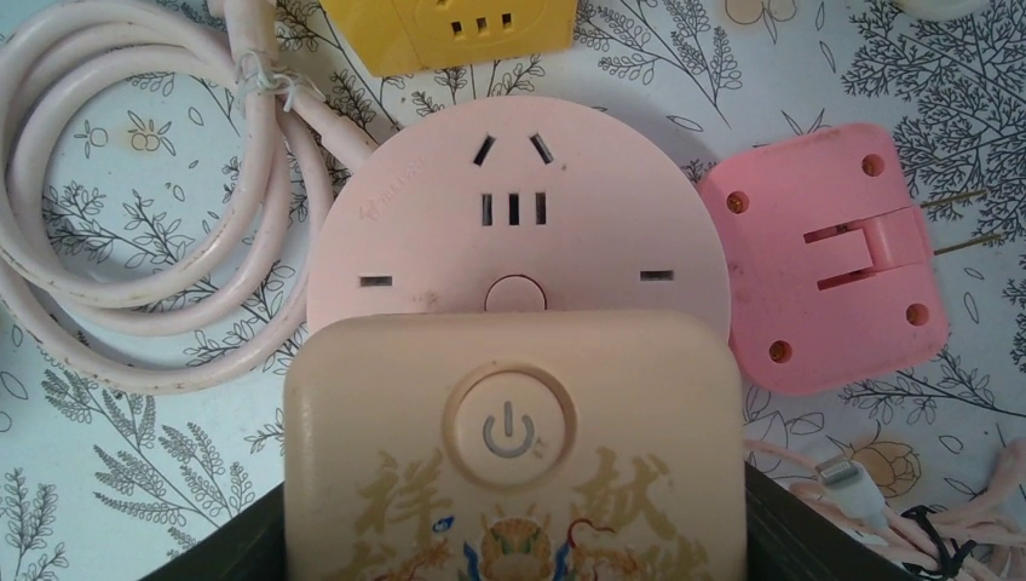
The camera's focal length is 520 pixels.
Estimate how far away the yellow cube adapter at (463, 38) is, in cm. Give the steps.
Physical span ≈ 6.0 cm
Opposite edges: (346, 38), (571, 38)
Span in the image = 571 − 346 = 225 px
Depth = focal length × physical span / span in the image = 520 × 6.0 / 225 = 13.9 cm
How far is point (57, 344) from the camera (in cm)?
15.3
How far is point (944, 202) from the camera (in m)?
0.148
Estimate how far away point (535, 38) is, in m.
0.140
